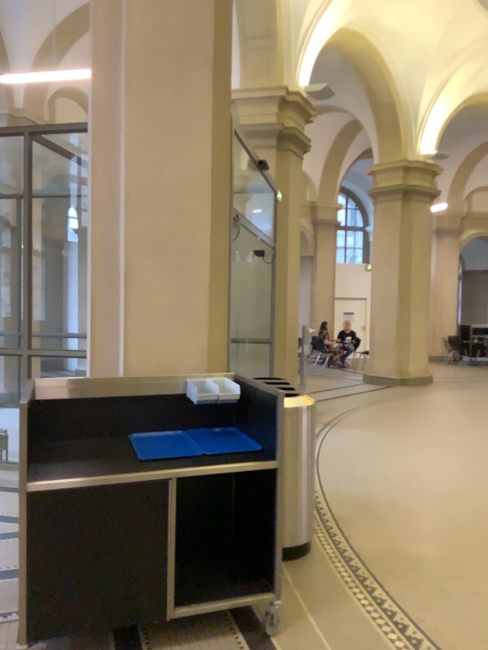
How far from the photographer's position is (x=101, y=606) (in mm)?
2395

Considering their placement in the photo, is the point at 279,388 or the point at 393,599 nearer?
the point at 393,599

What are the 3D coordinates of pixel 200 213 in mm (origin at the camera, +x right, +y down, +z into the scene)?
(-281, -699, 3412)

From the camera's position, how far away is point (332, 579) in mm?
3150

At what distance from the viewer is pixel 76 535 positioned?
7.68ft

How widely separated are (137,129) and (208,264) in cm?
92

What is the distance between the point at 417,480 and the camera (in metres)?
4.84

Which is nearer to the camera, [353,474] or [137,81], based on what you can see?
[137,81]

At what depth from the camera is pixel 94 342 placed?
339 cm

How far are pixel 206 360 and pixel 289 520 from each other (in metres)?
1.14

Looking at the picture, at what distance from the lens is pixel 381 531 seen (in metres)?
3.83

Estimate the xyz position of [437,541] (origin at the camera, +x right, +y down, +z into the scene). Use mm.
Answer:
(1315, 1491, 3674)

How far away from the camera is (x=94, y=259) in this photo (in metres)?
3.38

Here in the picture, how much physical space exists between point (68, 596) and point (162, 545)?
443 mm

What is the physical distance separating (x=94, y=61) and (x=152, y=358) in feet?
6.13

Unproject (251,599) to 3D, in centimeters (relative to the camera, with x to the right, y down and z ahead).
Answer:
(3, 137, 266)

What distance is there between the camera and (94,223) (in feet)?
11.1

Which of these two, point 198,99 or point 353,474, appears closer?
point 198,99

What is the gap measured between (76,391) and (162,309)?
0.69m

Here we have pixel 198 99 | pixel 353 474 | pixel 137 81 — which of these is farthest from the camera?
pixel 353 474

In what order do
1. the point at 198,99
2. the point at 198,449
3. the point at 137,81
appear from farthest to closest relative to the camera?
the point at 198,99 → the point at 137,81 → the point at 198,449

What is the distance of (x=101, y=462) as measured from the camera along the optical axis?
2.64 m

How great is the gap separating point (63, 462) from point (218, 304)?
1434mm
